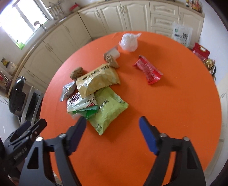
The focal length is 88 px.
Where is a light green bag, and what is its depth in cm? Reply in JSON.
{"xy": [110, 110], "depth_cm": 15.5}
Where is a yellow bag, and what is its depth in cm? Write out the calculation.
Position in the image: (98, 80)
Endpoints: (77, 87), (116, 72)
Apparent size = sqrt((116 - 77)**2 + (87 - 72)**2) = 42 px
Physical size ~ 9.4 cm
Depth = focal length * physical size / apparent size = 88 * 9.4 / 42 = 19.7 cm
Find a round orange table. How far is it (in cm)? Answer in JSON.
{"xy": [170, 114], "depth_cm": 13.4}
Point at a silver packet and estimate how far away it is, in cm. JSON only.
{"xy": [68, 90], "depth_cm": 20.2}
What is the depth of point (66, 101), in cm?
21.1
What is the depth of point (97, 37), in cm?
163.1
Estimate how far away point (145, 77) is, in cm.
17.9
